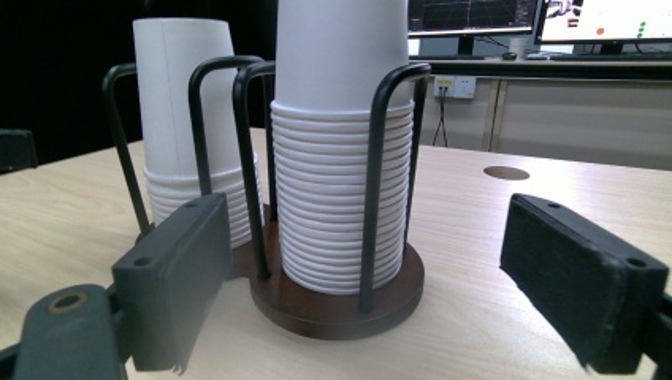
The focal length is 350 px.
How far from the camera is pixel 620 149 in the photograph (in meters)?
1.336

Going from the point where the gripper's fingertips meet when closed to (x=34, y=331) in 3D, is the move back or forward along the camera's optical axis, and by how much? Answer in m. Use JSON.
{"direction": "back", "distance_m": 0.058}

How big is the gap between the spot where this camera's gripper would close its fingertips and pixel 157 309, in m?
0.066

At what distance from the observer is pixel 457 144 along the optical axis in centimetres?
164.9

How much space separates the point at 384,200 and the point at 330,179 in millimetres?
30

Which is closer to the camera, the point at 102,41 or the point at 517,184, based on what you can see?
the point at 517,184

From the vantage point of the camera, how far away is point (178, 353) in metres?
0.069

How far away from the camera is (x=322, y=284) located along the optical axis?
184 mm

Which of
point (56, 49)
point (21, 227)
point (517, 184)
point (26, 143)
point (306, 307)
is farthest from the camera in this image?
point (56, 49)

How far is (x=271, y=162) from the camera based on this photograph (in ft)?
0.829

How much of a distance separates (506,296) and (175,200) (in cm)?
20.5

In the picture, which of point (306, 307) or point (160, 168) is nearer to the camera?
point (306, 307)

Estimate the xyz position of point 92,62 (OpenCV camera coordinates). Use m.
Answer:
(-0.603, -0.316, 0.849)

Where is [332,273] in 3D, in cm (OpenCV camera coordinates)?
(-0.2, 4.4, 18.0)

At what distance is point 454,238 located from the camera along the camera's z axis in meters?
0.264

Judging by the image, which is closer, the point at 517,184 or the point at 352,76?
the point at 352,76

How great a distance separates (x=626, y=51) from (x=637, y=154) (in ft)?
2.081

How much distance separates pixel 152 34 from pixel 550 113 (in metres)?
1.602

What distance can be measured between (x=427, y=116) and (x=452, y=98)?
0.139 m

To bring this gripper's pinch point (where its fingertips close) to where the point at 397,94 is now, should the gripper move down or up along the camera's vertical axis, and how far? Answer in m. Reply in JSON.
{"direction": "up", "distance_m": 0.051}

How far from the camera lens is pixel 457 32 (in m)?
1.833

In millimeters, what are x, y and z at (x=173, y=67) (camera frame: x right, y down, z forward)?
(-88, -67, 187)

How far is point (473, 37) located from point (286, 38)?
1.970m

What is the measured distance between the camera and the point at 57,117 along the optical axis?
0.776 meters

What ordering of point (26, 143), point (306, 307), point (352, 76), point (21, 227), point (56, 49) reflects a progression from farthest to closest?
point (56, 49), point (21, 227), point (26, 143), point (306, 307), point (352, 76)

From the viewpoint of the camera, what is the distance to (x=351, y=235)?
0.564 ft

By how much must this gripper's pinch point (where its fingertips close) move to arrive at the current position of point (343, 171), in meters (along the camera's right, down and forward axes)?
(-0.005, -0.015, 0.047)
